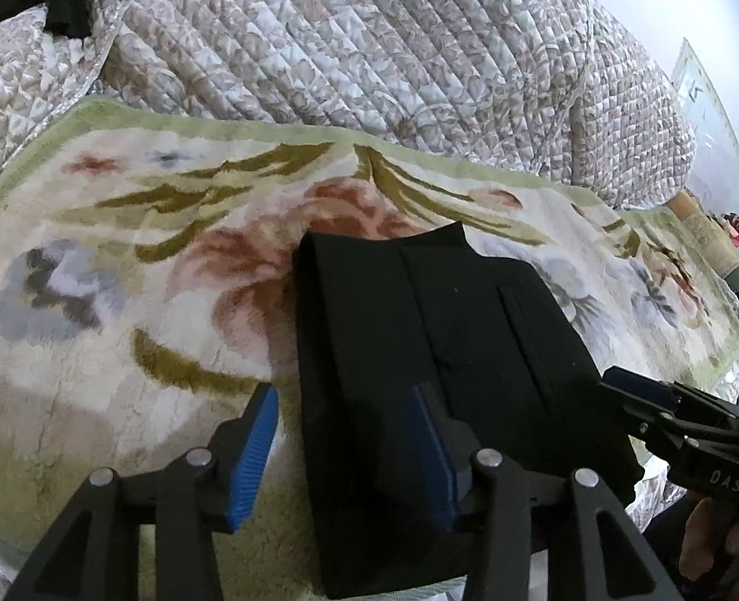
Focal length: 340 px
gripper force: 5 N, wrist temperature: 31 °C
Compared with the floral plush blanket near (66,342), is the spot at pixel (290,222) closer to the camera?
No
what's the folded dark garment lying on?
it's lying on a soft blanket with a flower pattern.
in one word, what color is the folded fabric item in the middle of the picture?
black
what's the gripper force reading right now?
5 N
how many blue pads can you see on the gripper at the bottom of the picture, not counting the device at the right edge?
there are two blue pads.
